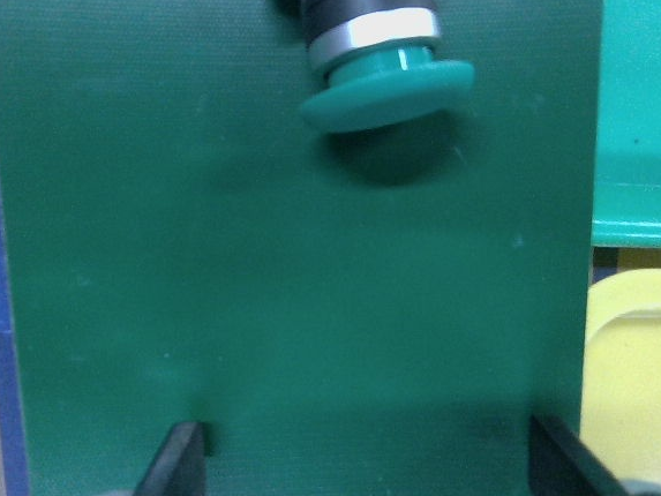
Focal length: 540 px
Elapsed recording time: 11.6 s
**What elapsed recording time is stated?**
11.6 s

**Which has more distance from the camera: the point at 219,442 or the point at 656,233?**
point at 656,233

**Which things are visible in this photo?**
Green surface, teal-ended object with silver band, teal item, yellow item, gripper tips

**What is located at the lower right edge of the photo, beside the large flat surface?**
It is a yellow object with a curved, raised rim.

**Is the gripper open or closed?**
The gripper is open.

